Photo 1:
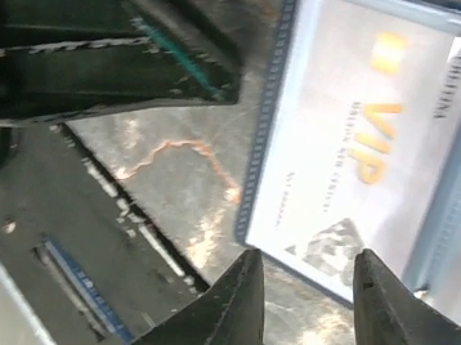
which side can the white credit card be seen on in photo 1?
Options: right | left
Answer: right
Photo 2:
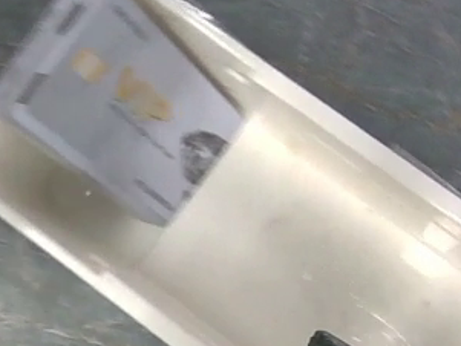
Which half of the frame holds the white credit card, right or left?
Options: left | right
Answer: left
